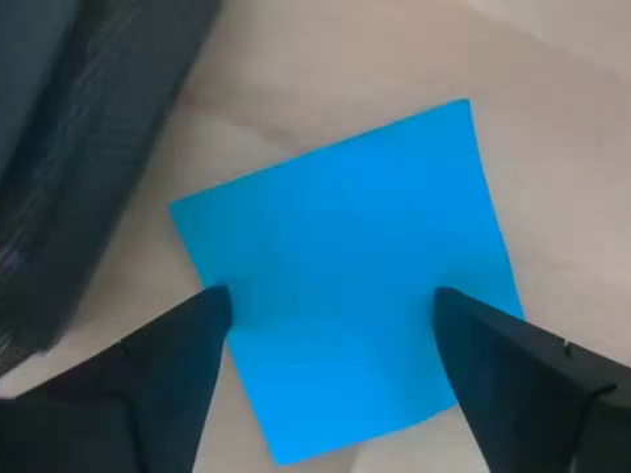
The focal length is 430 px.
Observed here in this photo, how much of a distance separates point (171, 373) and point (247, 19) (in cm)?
7.1

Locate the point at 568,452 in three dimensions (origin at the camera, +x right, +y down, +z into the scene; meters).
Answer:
(0.037, 0.032, 0.063)

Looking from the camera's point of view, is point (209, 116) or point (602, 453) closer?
point (602, 453)

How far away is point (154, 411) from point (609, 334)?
0.105m

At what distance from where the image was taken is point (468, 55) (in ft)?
0.301

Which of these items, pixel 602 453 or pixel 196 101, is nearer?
pixel 602 453

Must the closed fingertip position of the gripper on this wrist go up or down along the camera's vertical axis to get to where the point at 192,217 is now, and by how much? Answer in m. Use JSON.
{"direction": "up", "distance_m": 0.023}

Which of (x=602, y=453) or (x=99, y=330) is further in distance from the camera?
(x=99, y=330)

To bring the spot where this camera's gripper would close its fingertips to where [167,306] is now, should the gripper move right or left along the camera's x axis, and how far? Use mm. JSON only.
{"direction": "left", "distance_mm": 40}

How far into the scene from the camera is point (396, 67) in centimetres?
9.1

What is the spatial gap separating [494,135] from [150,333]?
8.2cm

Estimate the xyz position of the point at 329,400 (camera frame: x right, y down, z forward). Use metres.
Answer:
(0.003, 0.040, 0.104)

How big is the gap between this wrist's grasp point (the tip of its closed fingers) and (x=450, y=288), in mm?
28

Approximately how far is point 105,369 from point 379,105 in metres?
0.073

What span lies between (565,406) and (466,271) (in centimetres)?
4.0

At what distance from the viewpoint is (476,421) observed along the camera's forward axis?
0.288 ft

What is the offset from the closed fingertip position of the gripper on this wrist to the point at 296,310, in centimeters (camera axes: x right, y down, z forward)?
(-1.1, -0.1, -1.0)

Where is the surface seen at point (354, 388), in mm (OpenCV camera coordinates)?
(9, 37, 103)

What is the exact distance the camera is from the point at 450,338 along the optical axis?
0.319 feet

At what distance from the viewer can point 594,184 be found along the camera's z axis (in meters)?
0.099

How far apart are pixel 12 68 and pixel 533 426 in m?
0.118

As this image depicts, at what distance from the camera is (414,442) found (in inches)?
4.23

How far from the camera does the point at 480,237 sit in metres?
0.098

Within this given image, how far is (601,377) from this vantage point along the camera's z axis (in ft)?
0.206

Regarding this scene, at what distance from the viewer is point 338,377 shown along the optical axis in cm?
10.3
